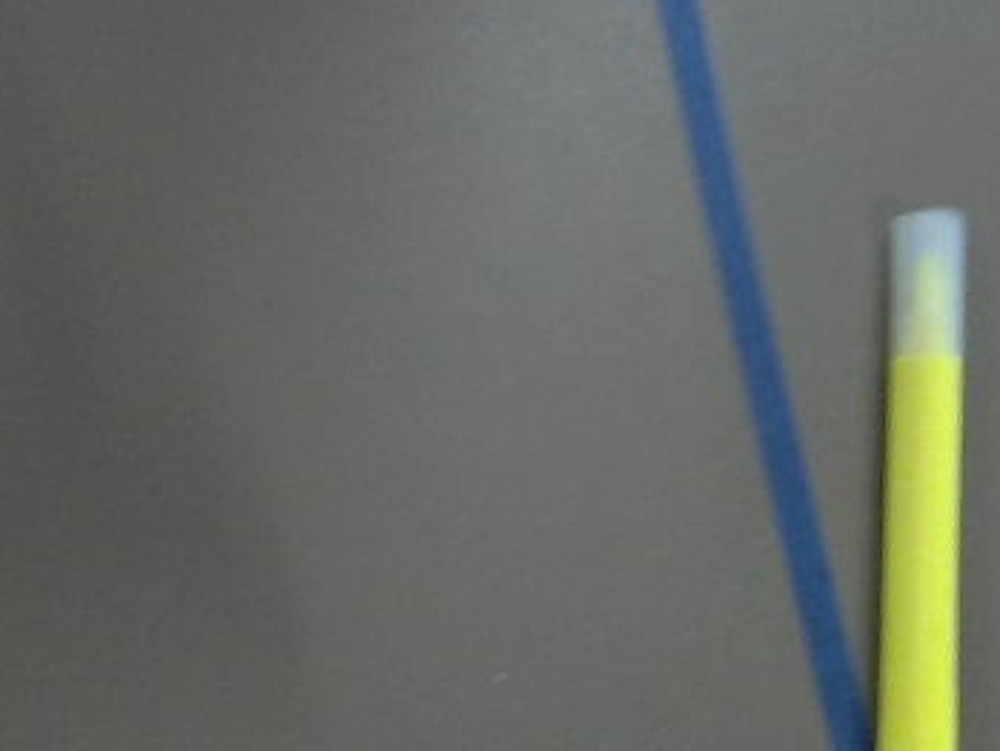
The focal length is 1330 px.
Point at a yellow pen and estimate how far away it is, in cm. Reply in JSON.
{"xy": [921, 503], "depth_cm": 29.7}
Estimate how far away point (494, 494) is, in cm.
28.3
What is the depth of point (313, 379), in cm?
27.9
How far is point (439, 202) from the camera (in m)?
0.291
